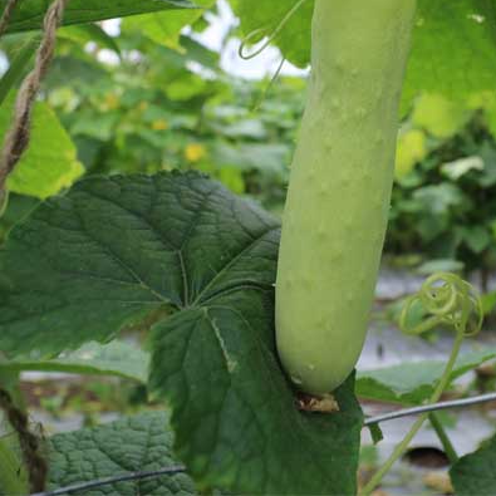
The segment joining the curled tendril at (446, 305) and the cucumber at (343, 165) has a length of 11.8cm.
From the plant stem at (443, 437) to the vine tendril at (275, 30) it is 26.0cm.
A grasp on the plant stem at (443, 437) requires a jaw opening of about 0.5cm.
